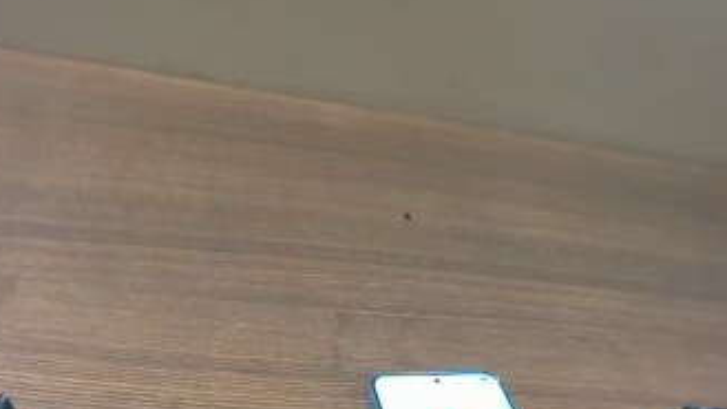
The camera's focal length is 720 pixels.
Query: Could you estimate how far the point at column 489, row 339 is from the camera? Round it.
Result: 16 inches
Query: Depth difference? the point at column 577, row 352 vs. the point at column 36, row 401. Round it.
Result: 4 inches
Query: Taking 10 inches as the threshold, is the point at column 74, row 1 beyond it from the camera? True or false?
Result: True
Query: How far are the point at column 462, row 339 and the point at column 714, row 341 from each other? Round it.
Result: 7 inches
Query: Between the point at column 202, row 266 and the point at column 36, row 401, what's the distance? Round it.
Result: 5 inches
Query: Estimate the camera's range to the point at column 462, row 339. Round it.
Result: 16 inches
